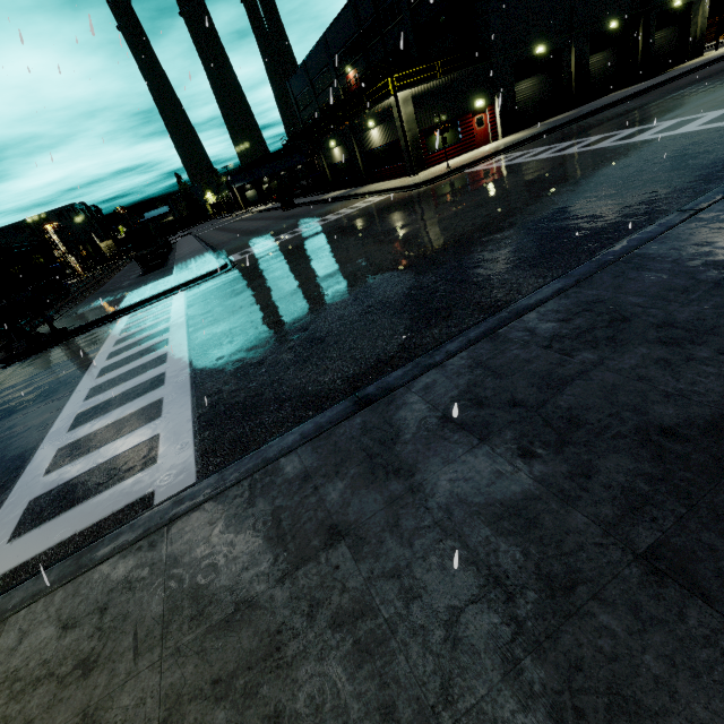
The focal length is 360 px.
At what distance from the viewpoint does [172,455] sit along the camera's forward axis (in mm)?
4969

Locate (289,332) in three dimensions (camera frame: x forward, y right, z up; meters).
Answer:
(7.60, -1.53, 0.63)

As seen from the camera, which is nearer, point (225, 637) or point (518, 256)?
point (225, 637)

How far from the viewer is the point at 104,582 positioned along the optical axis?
10.2 ft

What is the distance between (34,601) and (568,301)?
630cm

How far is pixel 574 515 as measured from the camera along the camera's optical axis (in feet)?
7.61

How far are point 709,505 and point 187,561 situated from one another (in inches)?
145

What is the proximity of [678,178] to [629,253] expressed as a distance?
16.3 feet

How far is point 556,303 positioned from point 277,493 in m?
3.99

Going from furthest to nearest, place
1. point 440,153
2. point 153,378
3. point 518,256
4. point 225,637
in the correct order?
point 440,153 → point 153,378 → point 518,256 → point 225,637

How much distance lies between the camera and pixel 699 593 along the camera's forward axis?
180 centimetres

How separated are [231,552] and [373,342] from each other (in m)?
3.75

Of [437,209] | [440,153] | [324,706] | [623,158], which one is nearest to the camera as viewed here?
[324,706]

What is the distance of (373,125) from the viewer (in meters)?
27.3

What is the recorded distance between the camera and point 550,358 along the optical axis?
146 inches

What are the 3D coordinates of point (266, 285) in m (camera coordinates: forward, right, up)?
(12.00, -3.17, 2.53)

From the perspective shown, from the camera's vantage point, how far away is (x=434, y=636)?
201cm

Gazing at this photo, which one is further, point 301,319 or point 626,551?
point 301,319

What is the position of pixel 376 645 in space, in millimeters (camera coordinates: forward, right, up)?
(2059, 80, -1611)

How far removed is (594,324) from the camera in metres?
3.97

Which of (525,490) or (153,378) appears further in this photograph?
(153,378)

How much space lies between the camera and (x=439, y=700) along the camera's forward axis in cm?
178

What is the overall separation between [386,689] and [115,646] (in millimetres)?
2014
